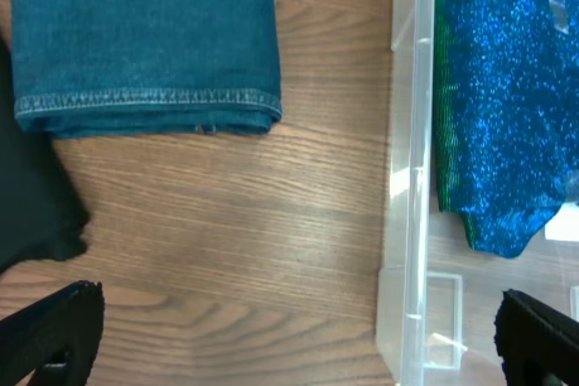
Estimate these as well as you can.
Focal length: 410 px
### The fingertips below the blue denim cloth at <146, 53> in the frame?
yes

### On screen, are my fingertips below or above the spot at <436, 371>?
above

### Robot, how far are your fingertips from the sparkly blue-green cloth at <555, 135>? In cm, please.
about 32.7 centimeters

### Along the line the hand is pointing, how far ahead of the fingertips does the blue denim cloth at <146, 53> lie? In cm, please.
about 24.9 centimeters

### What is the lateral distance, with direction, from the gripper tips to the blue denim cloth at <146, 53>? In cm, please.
left 11.7 centimeters

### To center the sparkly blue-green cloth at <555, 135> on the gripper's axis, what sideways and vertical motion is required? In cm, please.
right 21.3 centimeters, down 5.8 centimeters

